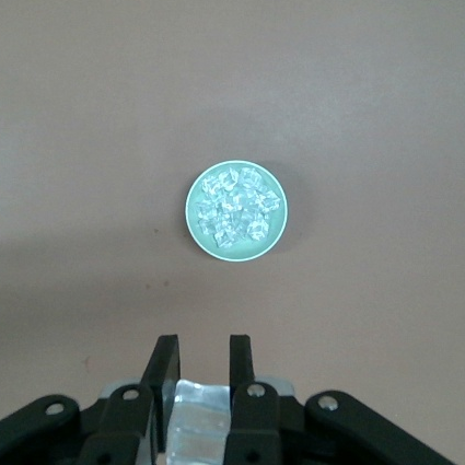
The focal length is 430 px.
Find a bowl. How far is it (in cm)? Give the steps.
Location: (190, 214)
Opposite edges: (190, 234), (282, 188)
Size in pixels = sqrt((282 - 190)**2 + (234 - 188)**2) = 103 px
Physical size ~ 13.7 cm
Depth = focal length * physical size / size in pixels = 430 * 13.7 / 103 = 57.2 cm
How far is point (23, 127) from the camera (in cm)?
59.8
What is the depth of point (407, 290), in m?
0.613
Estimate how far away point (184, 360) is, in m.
0.629
